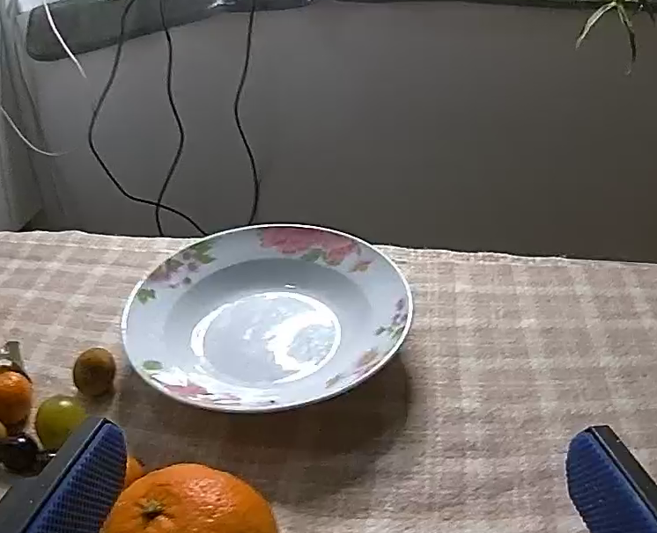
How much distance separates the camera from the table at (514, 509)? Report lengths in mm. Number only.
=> 242
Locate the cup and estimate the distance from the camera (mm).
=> not visible
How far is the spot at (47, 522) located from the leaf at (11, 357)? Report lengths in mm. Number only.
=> 275
